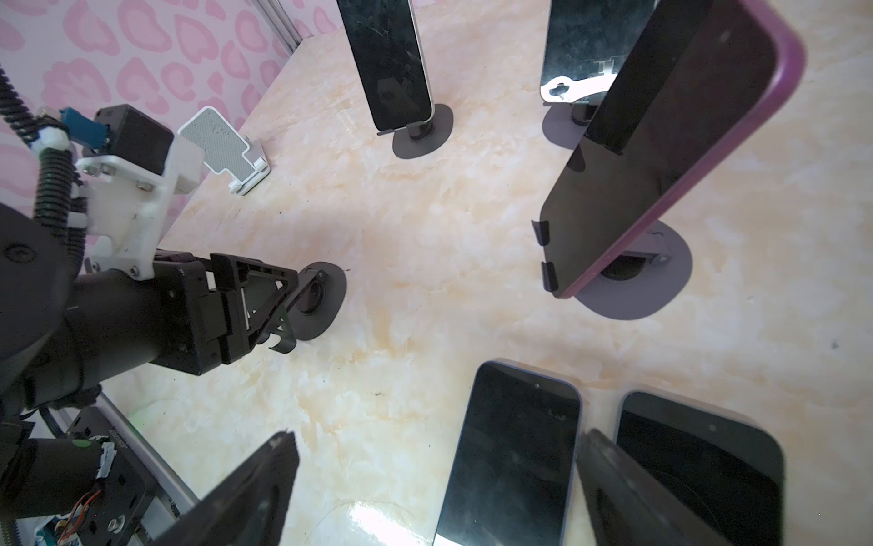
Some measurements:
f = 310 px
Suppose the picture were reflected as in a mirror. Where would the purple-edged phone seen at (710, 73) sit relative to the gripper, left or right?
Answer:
Left.
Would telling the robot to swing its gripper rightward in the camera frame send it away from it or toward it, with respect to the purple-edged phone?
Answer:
Toward it.
